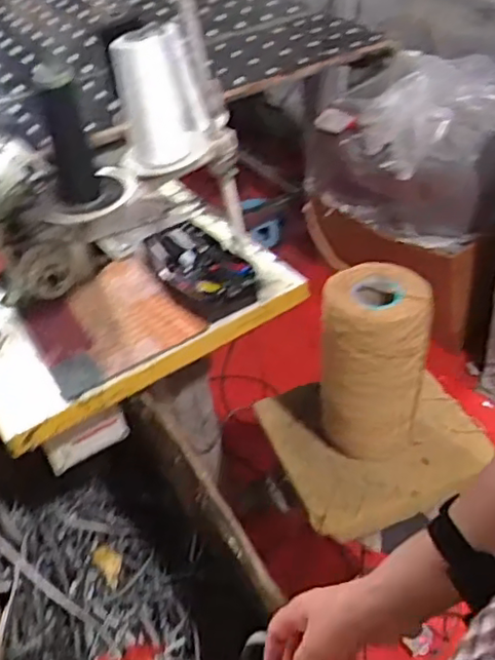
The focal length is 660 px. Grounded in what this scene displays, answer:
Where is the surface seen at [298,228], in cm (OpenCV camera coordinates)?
(18.2, -36.4, 233.7)

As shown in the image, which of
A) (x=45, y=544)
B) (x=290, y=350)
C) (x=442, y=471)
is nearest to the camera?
(x=442, y=471)

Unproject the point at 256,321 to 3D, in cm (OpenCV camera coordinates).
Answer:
(1.5, -1.4, 109.9)

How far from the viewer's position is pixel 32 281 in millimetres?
1132

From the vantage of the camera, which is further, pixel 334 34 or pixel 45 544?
pixel 334 34

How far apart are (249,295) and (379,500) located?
1.271ft

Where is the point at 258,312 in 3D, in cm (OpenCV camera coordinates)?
(1.8, -2.9, 108.8)

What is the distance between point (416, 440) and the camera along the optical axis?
1.10 m

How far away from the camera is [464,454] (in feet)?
3.59

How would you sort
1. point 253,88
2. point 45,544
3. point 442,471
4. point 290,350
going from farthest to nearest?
point 290,350, point 253,88, point 45,544, point 442,471

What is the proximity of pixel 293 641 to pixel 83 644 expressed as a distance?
2.319 feet

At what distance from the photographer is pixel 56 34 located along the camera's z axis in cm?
208.5

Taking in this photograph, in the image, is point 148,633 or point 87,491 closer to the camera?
point 148,633

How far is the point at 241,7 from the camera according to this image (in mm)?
2031

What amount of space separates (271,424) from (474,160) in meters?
0.93

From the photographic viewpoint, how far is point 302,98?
233.7 cm

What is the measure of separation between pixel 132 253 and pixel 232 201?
221 mm

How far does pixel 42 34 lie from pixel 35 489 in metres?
1.49

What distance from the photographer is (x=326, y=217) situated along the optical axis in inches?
75.92

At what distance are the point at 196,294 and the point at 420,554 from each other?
610 millimetres

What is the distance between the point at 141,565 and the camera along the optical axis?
4.256ft

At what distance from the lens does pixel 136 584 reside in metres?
1.26

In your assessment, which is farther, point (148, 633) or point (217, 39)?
point (217, 39)
